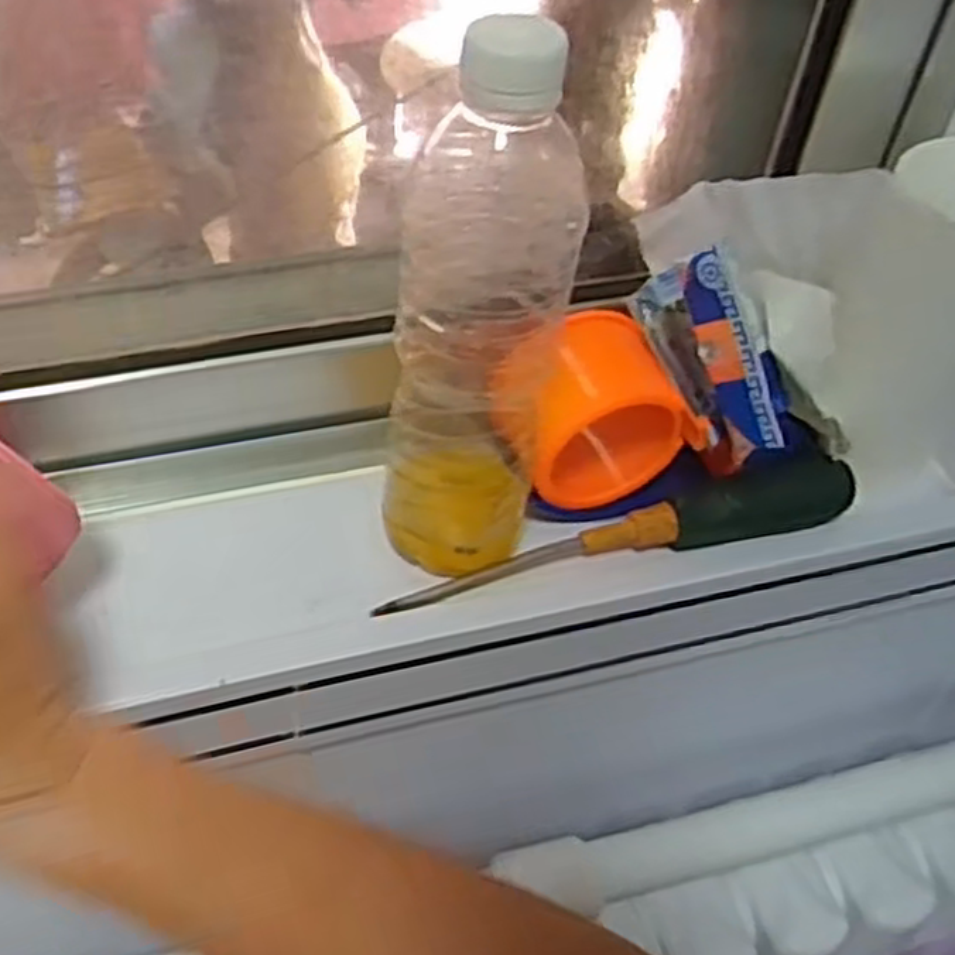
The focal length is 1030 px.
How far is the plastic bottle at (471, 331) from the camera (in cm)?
39.2
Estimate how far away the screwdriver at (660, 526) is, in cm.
45.8
